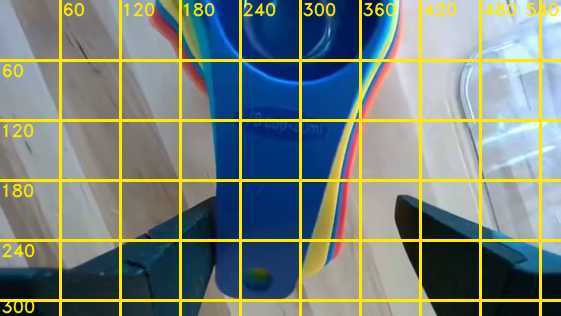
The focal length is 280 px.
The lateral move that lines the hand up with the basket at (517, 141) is 13.0 centimetres to the right.
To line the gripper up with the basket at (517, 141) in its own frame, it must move 0.6 centimetres up.
